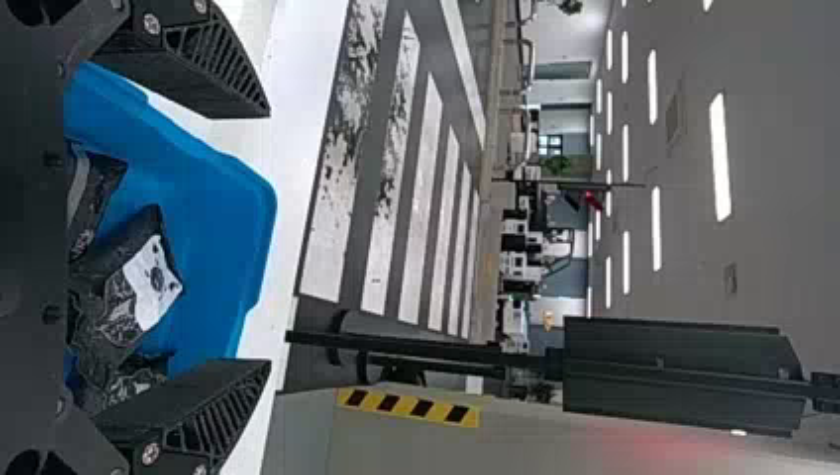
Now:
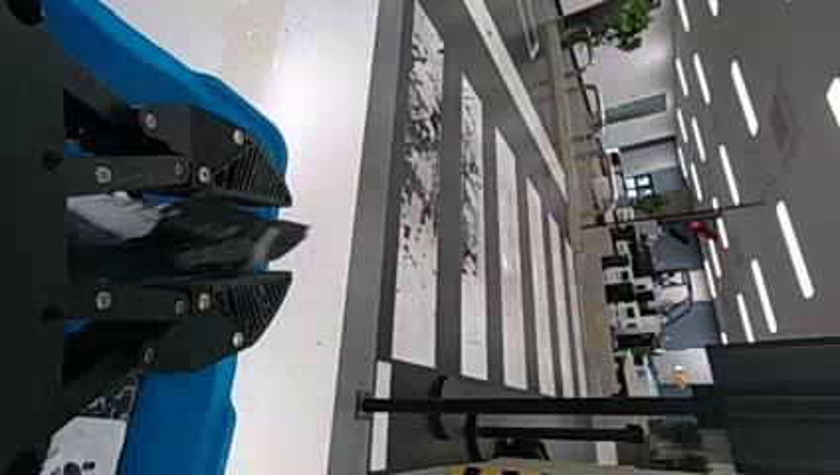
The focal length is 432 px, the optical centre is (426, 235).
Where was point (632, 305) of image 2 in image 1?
[522, 255]
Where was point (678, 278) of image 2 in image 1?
[565, 235]
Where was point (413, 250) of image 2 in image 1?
[331, 191]
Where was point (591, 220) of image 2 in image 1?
[501, 174]
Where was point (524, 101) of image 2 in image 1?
[460, 45]
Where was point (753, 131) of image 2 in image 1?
[652, 120]
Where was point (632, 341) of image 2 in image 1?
[515, 286]
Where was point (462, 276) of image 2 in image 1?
[375, 218]
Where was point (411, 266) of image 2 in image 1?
[328, 206]
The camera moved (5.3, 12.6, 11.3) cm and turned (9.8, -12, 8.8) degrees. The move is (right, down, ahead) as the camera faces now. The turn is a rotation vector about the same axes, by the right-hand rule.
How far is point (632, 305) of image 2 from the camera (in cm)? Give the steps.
In image 1: (522, 255)
Lens distortion: small
Without the rotation = (522, 255) rotated by (-9.8, 12, -8.8) degrees = (634, 311)
Shift in y = 311 − 305 = 6 px, too small to triangulate
Depth ≈ 840.7 cm
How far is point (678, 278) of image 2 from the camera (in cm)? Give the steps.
In image 1: (565, 235)
Lens distortion: small
Without the rotation = (565, 235) rotated by (-9.8, 12, -8.8) degrees = (680, 282)
Shift in y = 282 − 278 = 4 px, too small to triangulate
Depth ≈ 1008.7 cm
